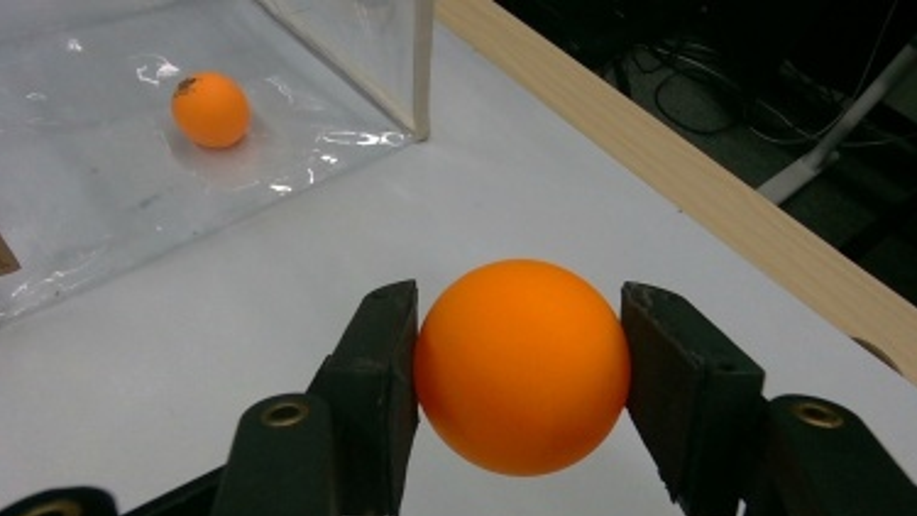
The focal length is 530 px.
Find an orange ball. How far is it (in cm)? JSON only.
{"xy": [209, 101], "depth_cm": 28.1}
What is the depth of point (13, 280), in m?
0.240
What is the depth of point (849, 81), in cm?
151.1
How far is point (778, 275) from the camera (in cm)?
35.6
